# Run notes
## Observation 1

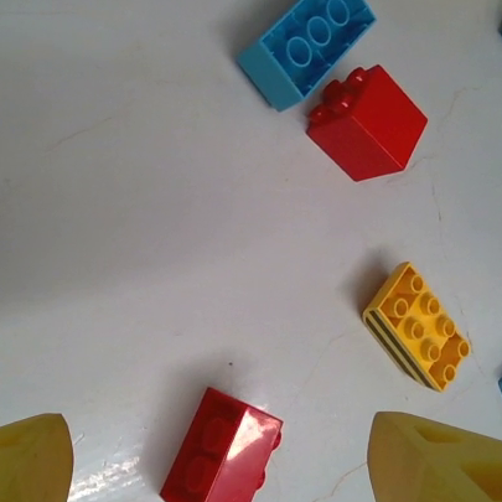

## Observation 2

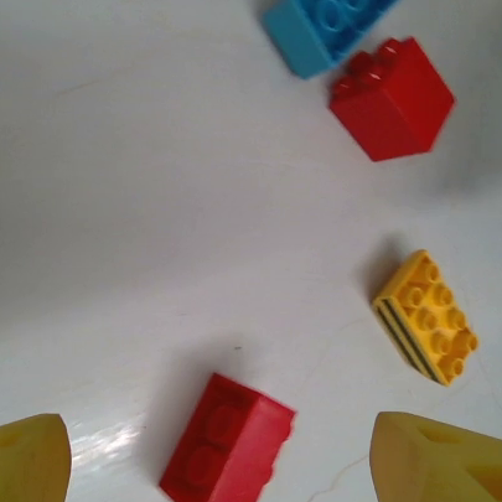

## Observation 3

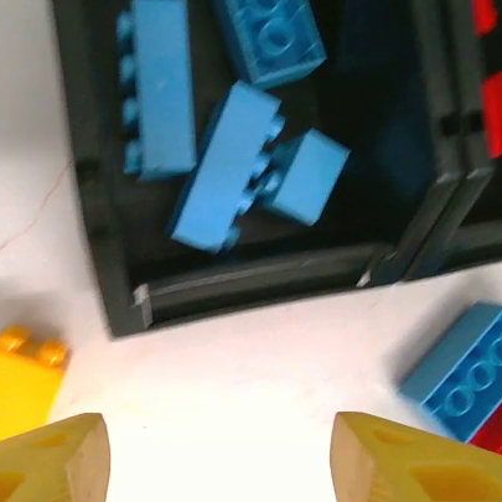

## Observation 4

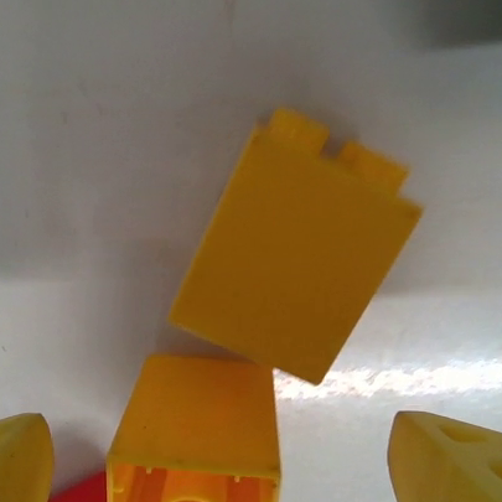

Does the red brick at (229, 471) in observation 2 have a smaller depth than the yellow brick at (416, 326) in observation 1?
Yep.
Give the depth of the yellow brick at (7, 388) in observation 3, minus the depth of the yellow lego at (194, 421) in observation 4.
75 millimeters.
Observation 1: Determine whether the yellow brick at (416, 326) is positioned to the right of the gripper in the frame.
Yep.
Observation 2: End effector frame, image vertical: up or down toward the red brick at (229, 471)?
Down.
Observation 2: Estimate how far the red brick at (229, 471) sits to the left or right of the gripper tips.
4 millimeters right.
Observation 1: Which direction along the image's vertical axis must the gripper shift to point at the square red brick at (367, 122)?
Up.
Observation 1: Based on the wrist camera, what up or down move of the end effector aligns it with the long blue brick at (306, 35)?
68 millimeters up.
